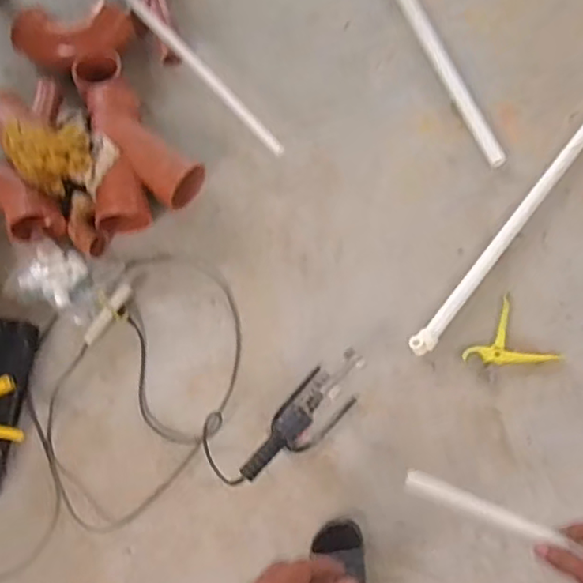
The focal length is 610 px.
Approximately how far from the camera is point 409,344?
126.9 centimetres

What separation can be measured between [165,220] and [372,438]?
0.64 metres

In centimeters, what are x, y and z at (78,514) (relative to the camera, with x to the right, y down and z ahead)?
(-42.5, 44.5, 118.3)

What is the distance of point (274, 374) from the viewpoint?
1284 millimetres

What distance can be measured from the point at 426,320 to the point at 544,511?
0.45 metres

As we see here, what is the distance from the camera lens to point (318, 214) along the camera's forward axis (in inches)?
54.48

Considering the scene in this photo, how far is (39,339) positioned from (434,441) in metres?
0.85

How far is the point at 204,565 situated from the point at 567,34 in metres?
1.51

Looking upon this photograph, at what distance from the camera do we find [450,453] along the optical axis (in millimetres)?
1231

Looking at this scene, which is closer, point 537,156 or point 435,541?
point 435,541

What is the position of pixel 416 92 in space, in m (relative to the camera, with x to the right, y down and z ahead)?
(0.298, -0.471, 1.484)

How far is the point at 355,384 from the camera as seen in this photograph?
4.125 feet

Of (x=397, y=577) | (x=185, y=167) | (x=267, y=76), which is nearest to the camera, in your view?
(x=397, y=577)

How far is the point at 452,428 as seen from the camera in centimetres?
124.2

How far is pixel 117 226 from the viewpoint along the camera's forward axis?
1313 millimetres

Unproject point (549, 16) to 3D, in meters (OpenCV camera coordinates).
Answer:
(0.652, -0.693, 1.595)

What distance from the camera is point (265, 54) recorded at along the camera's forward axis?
1.51 metres

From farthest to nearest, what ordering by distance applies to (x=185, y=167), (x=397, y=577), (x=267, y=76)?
(x=267, y=76), (x=185, y=167), (x=397, y=577)

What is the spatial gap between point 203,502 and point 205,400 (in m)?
0.21

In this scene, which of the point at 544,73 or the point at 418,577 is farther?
the point at 544,73

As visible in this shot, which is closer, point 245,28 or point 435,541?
point 435,541

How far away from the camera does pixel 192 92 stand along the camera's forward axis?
4.944 ft

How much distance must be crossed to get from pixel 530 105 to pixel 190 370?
99.5 centimetres
